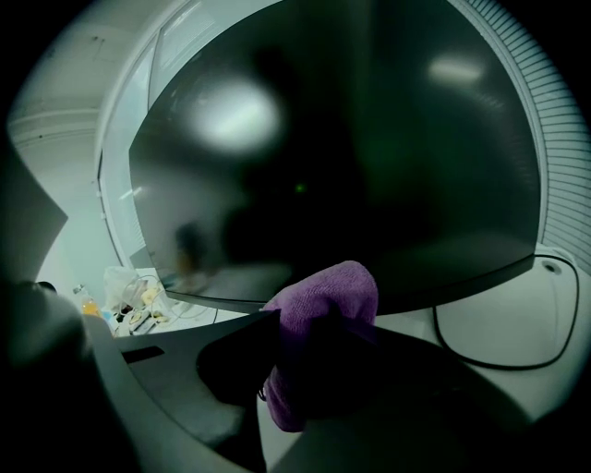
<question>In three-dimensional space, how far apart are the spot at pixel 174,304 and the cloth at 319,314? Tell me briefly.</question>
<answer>About 51.3 cm, straight-line.</answer>
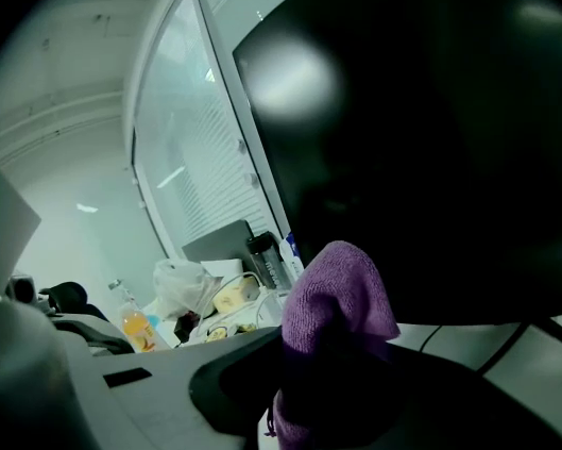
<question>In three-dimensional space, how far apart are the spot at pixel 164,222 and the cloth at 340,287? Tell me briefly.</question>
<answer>About 160.3 cm, straight-line.</answer>
